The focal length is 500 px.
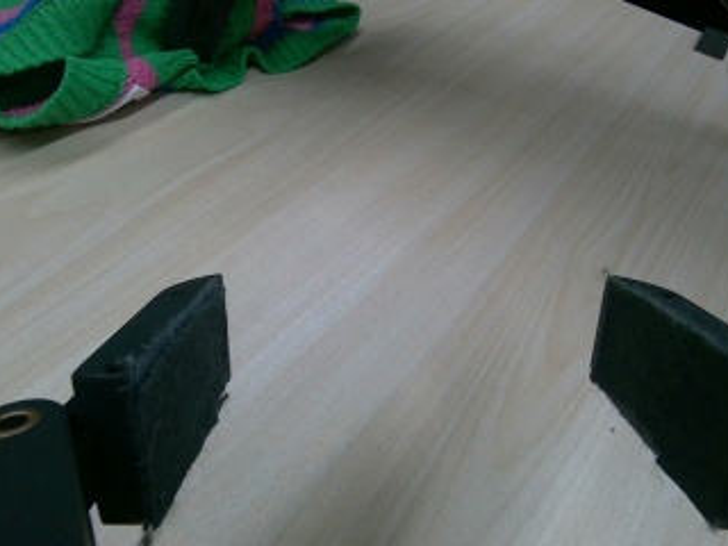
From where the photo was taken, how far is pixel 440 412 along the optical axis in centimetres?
15.5

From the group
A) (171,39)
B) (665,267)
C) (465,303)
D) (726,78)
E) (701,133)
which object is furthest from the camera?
(726,78)

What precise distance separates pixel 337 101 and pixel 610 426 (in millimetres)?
191

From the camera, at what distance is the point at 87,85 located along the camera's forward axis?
0.200 meters

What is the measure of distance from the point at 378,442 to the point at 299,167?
12.5cm

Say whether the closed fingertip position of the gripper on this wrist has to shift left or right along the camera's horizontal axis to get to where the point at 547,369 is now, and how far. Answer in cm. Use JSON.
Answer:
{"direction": "right", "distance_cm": 5.3}

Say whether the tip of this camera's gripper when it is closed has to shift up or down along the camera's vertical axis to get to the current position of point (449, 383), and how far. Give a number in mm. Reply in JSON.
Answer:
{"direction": "down", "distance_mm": 29}

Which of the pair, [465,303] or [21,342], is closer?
[21,342]

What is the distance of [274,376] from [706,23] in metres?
0.452

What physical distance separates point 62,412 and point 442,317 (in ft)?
0.434

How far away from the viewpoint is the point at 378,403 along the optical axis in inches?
6.09

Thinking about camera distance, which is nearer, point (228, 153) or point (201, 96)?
point (228, 153)

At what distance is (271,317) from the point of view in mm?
169

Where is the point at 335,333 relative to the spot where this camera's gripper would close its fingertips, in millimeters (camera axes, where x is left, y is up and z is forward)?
(20, -13, 55)

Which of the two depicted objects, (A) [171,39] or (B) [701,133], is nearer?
(A) [171,39]

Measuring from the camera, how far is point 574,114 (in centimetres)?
27.4

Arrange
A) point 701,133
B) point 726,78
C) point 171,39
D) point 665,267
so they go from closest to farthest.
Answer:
point 665,267 < point 171,39 < point 701,133 < point 726,78

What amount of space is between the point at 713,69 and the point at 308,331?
34.5 centimetres

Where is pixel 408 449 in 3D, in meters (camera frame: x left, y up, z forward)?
(-0.013, -0.053, 0.147)

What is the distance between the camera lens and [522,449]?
151mm

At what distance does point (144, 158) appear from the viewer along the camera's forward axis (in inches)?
8.23

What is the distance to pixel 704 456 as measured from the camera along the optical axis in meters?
0.069

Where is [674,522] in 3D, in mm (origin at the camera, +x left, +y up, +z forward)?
(-91, -73, 142)

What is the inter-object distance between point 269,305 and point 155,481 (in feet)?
0.342

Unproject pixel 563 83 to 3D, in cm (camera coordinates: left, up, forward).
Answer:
(-11.9, 11.4, 29.3)

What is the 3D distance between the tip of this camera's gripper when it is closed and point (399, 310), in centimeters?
6.4

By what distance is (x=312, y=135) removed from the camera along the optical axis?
23.3 cm
